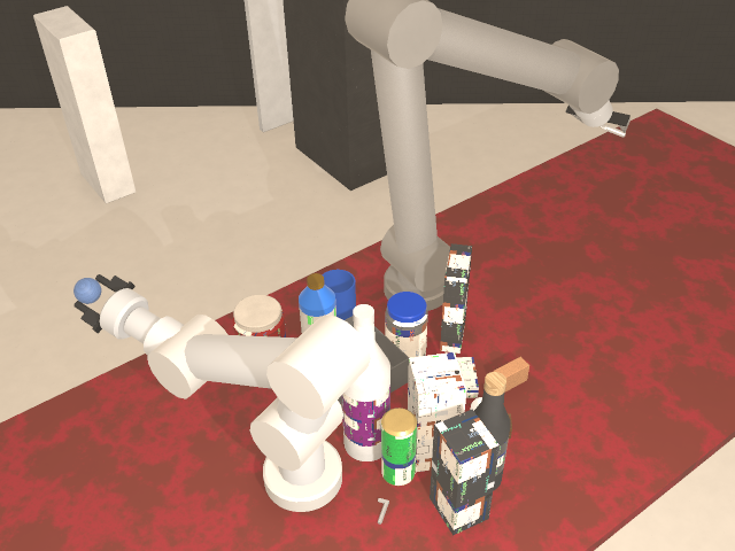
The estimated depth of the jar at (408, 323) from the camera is 1.38 m.
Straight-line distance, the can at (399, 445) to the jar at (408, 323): 0.25 m.
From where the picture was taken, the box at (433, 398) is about 1.17 m away.
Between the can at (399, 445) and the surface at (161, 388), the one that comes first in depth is the can at (399, 445).
